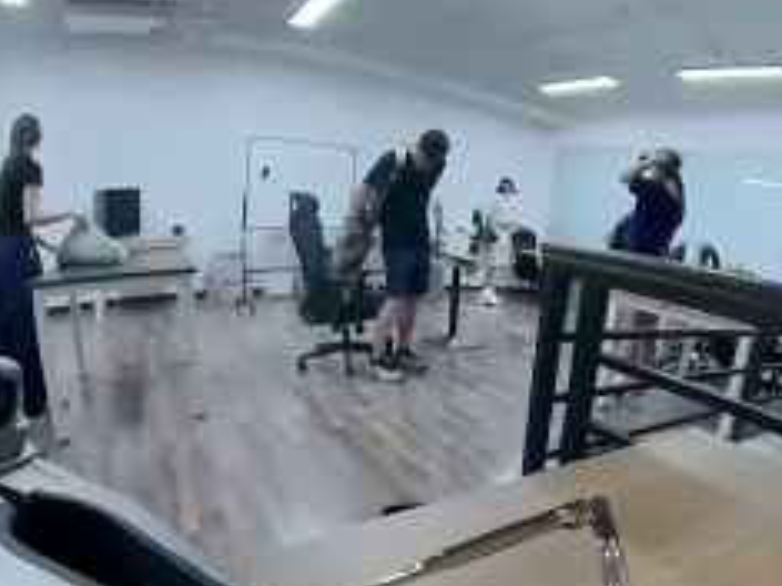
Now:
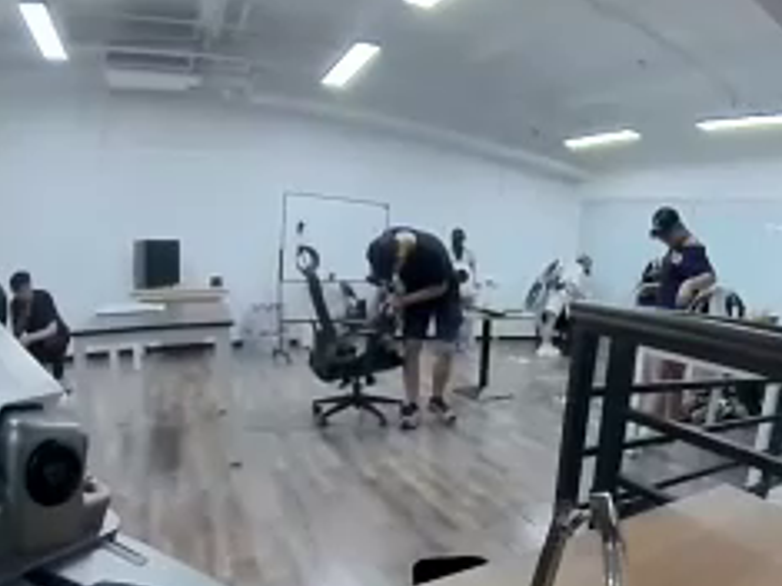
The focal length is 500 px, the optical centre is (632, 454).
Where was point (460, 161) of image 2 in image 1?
[432, 105]
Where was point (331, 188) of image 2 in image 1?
[296, 131]
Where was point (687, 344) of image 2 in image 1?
[658, 286]
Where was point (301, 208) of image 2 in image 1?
[265, 152]
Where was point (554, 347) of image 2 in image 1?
[526, 299]
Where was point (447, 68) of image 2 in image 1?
[421, 9]
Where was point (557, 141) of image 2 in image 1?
[532, 86]
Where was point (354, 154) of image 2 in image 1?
[321, 97]
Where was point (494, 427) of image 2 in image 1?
[463, 377]
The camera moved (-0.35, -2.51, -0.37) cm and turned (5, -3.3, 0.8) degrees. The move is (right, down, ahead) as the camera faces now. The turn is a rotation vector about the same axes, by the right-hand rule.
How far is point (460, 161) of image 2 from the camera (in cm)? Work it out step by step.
Same point in image 1: (432, 105)
Lens distortion: too large to triangulate
Estimated depth ≈ 520.5 cm
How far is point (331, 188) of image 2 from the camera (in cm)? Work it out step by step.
Same point in image 1: (296, 131)
Lens distortion: too large to triangulate
Estimated depth ≈ 445.5 cm
